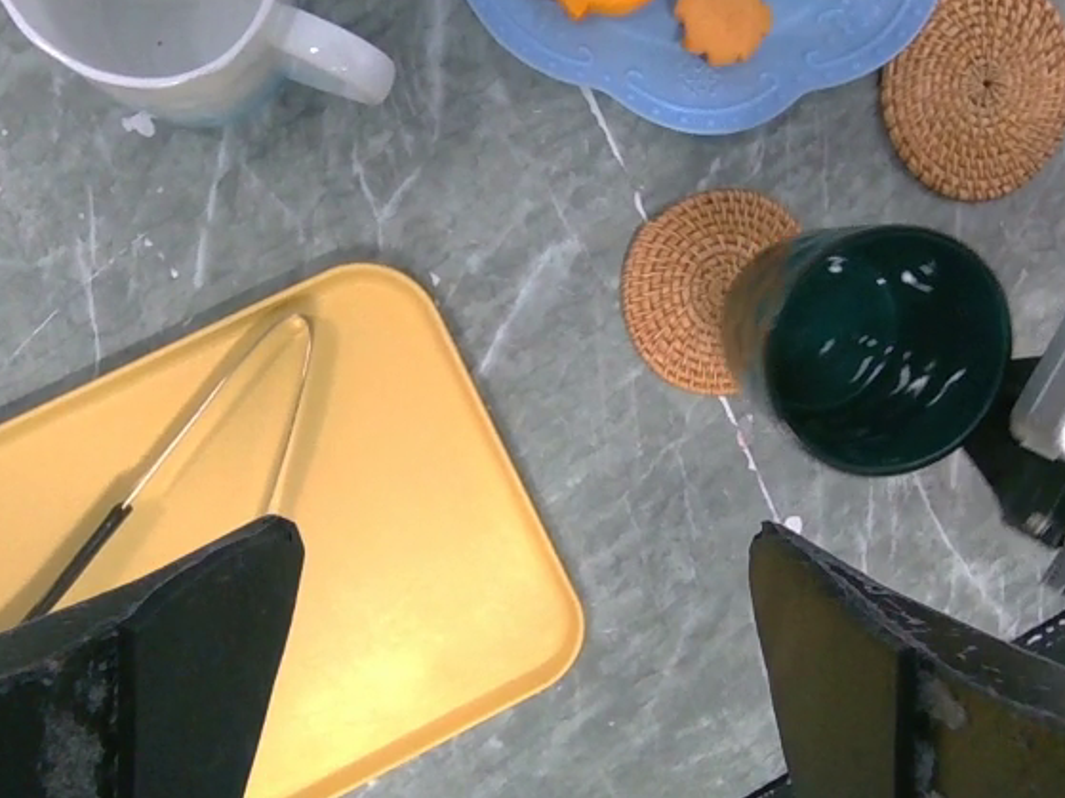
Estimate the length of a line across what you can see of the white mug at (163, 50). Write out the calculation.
Physical span ≈ 10.3 cm
Opposite edges: (44, 50), (378, 50)
Span in the image = 378 − 44 = 334 px
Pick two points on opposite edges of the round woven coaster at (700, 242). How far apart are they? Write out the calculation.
Physical span ≈ 9.3 cm
Opposite edges: (660, 375), (733, 191)
Span in the image = √((733 − 660)² + (375 − 191)²) = 198 px
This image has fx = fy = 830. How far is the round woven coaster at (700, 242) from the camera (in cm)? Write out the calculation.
Depth = focal length × physical span / span in the image = 830 × 9.3 / 198 = 39.0 cm
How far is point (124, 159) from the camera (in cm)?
34.0
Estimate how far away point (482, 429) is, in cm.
38.6
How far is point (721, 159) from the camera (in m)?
0.388
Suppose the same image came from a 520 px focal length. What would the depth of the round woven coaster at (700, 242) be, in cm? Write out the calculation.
Depth = focal length × physical span / span in the image = 520 × 9.3 / 198 = 24.4 cm
